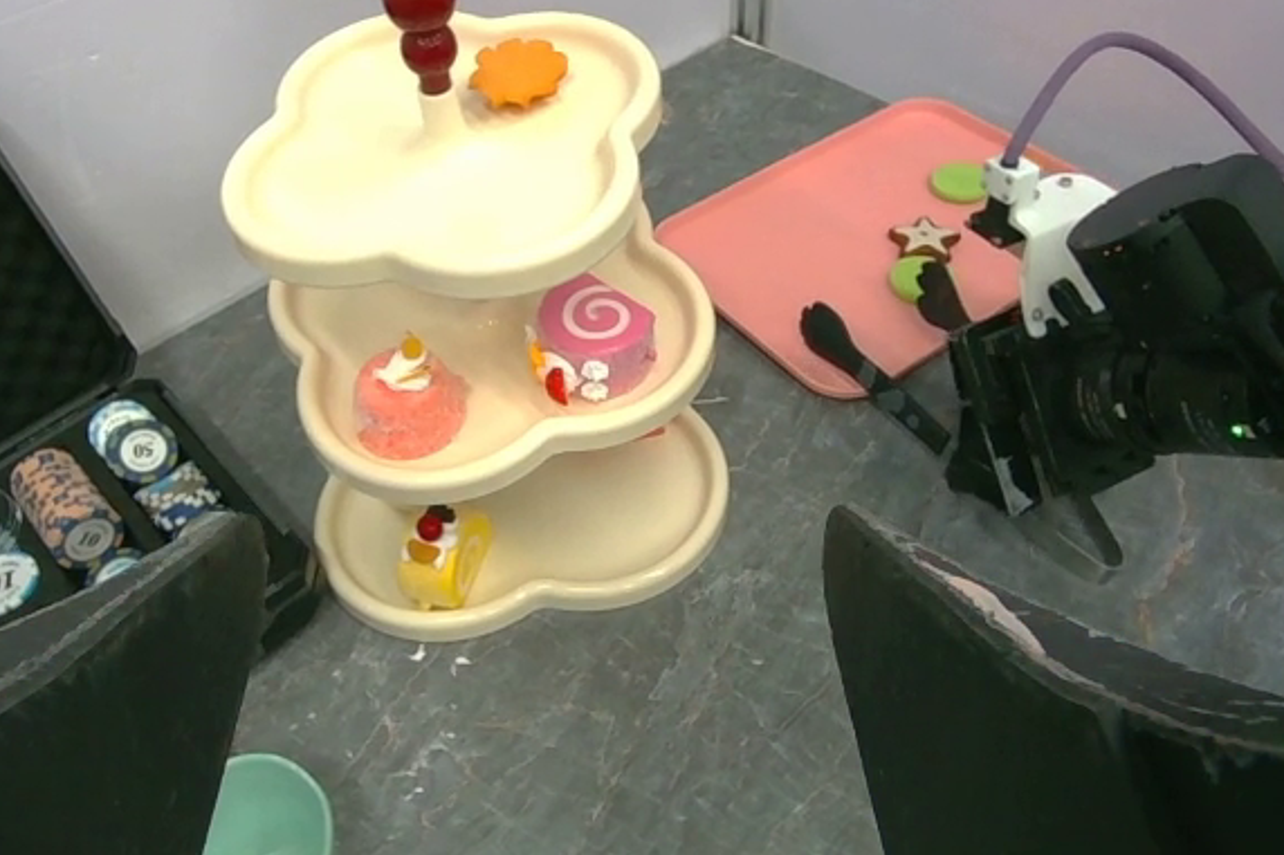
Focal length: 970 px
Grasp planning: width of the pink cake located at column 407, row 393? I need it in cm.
5.5 centimetres
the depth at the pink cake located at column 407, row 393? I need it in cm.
46.0 centimetres
